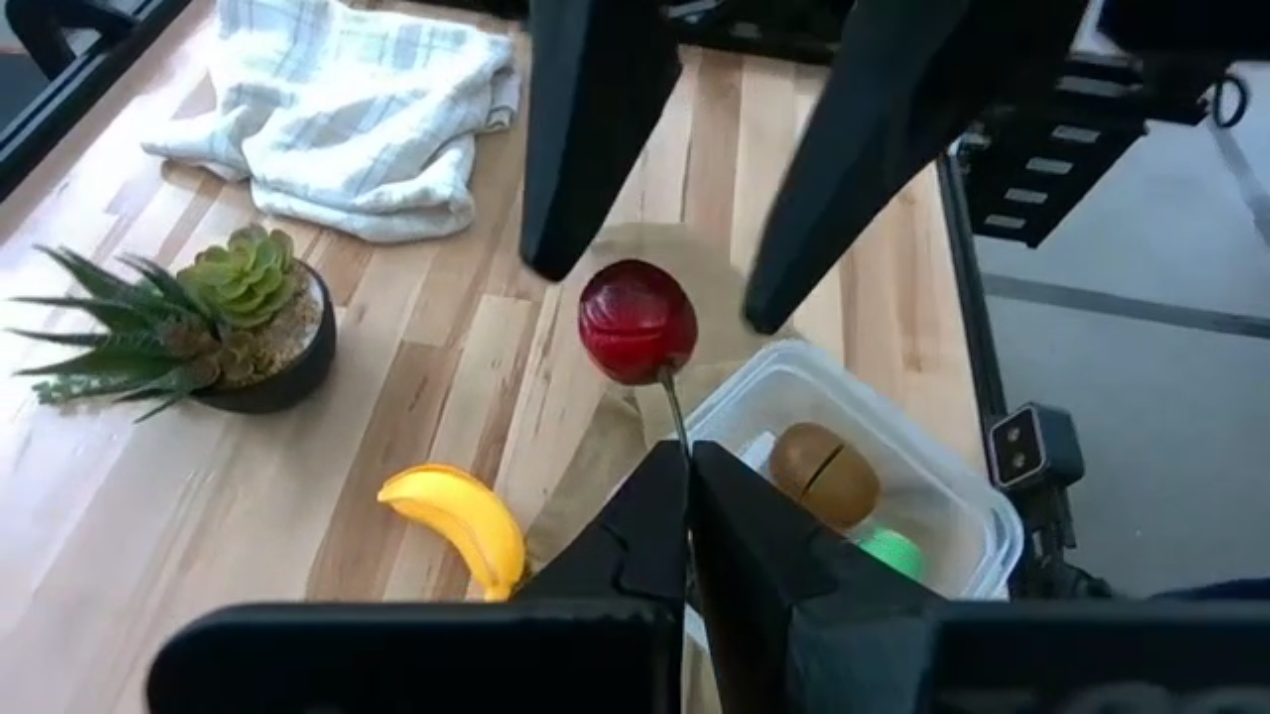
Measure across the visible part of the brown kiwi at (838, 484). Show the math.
Physical span ≈ 6.5 cm
Edge pixels: (778, 439), (872, 510)
Apparent span = √((872 − 778)² + (510 − 439)²) = 118 px
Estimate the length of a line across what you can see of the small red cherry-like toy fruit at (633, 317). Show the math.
Physical span ≈ 2.3 cm
Edge pixels: (601, 269), (666, 367)
Apparent span = √((666 − 601)² + (367 − 269)²) = 118 px
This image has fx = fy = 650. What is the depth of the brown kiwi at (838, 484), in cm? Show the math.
Distance = focal length × physical span ÷ apparent span = 650 × 6.5 ÷ 118 = 35.8 cm
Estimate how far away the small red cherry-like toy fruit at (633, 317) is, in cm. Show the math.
Distance = focal length × physical span ÷ apparent span = 650 × 2.3 ÷ 118 = 12.7 cm
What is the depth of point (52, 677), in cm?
31.9
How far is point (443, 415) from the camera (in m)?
0.416
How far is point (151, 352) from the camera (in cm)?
32.2
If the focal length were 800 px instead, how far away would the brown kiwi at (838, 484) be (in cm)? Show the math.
Distance = focal length × physical span ÷ apparent span = 800 × 6.5 ÷ 118 = 44.1 cm
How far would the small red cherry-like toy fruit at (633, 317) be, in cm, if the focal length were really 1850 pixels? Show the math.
Distance = focal length × physical span ÷ apparent span = 1850 × 2.3 ÷ 118 = 36.1 cm
